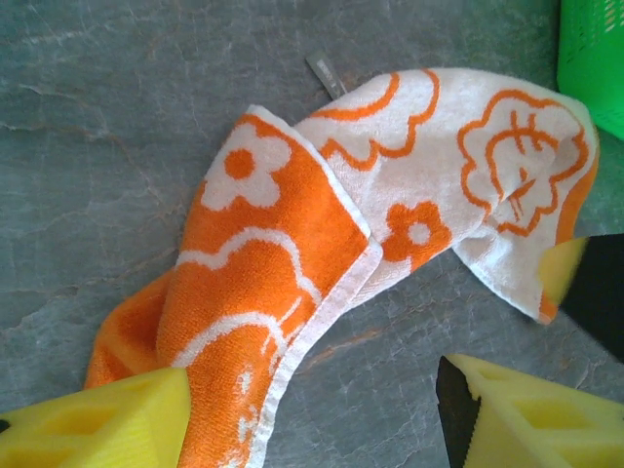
> Is the end effector positioned to the left of the green basket at (x=590, y=68)?
(a) No
(b) Yes
b
> Would a robot that picked up the towel at (x=313, y=214) and carried it to the green basket at (x=590, y=68) need to move it farther from the camera or closer to the camera?
(a) farther
(b) closer
a
> The gripper should steer clear of the green basket at (x=590, y=68). Does that mean moving down or up in the image?
(a) down
(b) up
a
> The green basket at (x=590, y=68) is where the towel at (x=313, y=214) has to end up. Which way does it move, left or right?
(a) left
(b) right
b
> The towel at (x=313, y=214) won't move. To reach it, does the green basket at (x=590, y=68) go up or down in the image?
(a) down
(b) up
a
